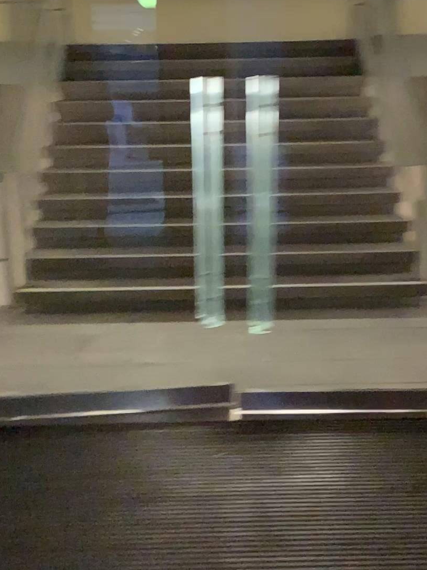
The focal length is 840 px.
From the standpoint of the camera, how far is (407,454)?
3.55m

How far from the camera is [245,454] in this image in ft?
11.8

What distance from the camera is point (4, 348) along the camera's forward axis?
191 inches

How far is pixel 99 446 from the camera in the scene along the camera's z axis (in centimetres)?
368

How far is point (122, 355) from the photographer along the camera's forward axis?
4696 millimetres

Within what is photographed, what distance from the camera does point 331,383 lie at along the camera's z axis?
13.9 ft

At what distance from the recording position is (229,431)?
3824 mm

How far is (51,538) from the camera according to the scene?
2922 mm
